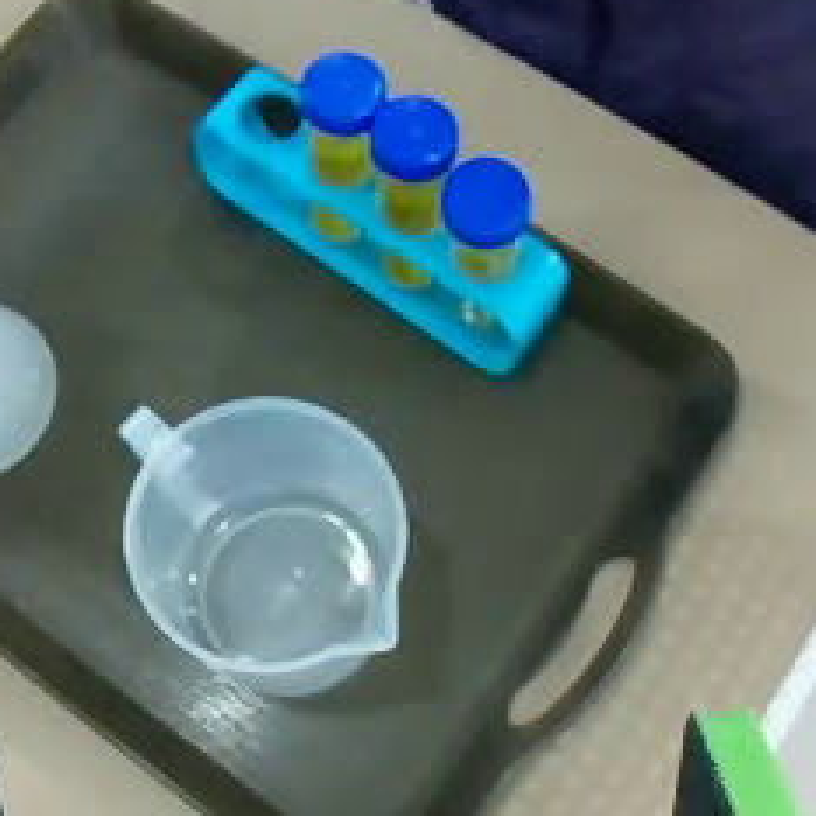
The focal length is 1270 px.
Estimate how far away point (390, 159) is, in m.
0.474
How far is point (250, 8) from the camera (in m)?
0.639
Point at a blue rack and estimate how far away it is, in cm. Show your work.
Location: (253, 155)
Edges: (218, 109), (547, 329)
Size in the image = √((547 − 218)² + (329 − 109)²) = 396 px
True size ≈ 17.2 cm
Distance from the camera = focal length × true size ÷ size in the image = 1270 × 17.2 ÷ 396 = 55.2 cm
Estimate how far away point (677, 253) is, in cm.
58.1
